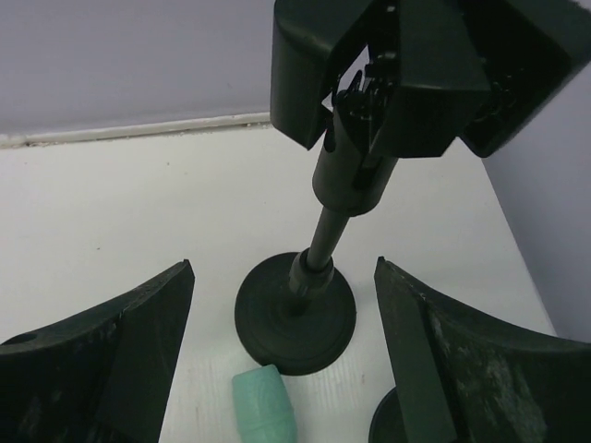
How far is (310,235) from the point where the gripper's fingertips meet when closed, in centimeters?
22.1

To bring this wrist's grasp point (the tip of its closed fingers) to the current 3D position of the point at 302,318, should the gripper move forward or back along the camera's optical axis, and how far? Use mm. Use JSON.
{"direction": "forward", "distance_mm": 169}

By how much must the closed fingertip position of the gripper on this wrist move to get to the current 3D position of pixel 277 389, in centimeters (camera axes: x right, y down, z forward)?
(-1.0, 10.6, 12.5)

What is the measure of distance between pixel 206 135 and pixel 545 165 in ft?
1.198

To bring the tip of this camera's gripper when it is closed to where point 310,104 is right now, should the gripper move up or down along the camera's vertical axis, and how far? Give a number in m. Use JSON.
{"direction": "up", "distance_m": 0.041}

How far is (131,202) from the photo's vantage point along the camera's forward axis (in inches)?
14.57

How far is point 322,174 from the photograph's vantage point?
108 mm

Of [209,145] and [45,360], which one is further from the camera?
[209,145]

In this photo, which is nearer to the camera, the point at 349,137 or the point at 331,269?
the point at 349,137

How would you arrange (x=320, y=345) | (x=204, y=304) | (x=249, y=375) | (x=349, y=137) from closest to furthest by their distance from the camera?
(x=349, y=137) < (x=249, y=375) < (x=320, y=345) < (x=204, y=304)

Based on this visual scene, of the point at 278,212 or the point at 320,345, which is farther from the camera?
the point at 278,212

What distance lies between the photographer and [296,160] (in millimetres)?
406

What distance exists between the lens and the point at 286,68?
2.41 inches

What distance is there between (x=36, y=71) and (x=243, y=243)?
0.831 feet

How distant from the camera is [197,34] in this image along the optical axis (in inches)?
13.09

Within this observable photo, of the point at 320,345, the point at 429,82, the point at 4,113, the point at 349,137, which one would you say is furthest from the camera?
the point at 4,113

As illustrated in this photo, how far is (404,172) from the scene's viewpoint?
411mm

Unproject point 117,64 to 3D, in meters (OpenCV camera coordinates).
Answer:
(-0.174, -0.154, 0.346)

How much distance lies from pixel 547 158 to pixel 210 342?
1.244 ft

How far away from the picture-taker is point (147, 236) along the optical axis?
35.6cm

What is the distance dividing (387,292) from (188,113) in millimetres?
362

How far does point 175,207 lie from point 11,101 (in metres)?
0.196

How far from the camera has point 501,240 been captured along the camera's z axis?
384 millimetres

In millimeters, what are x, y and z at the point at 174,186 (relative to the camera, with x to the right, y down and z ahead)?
(-131, -39, 381)

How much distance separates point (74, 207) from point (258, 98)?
228 millimetres

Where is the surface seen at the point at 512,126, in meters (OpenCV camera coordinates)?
(0.040, -0.018, 0.067)

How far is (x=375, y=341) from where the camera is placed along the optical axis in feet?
1.087
